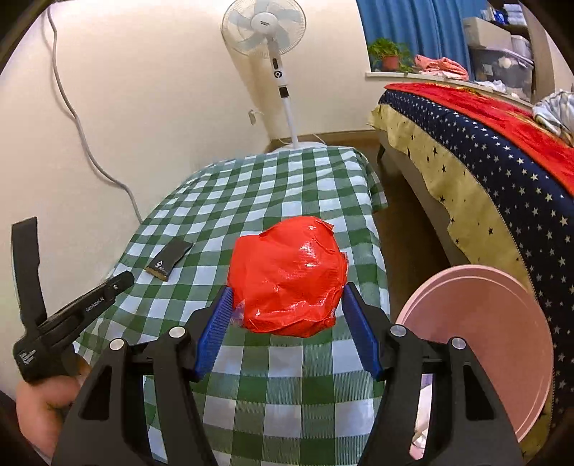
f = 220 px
[request] Point to the green-and-white checked tablecloth, then give the depth in centimetres.
[reply] x=272, y=186, 42.6 centimetres
[request] What's the camera's distance to the point at x=300, y=168? Reply in plain English.
[reply] Looks like 45.5 centimetres.
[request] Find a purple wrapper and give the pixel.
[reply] The camera can't see the purple wrapper from here.
[request] Can the camera see the crumpled red wrapper right now? (yes/no)
[reply] yes
[request] Where along the depth axis is the point at x=130, y=177, counting from the camera? Reply in plain English.
[reply] Close to 39.1 centimetres.
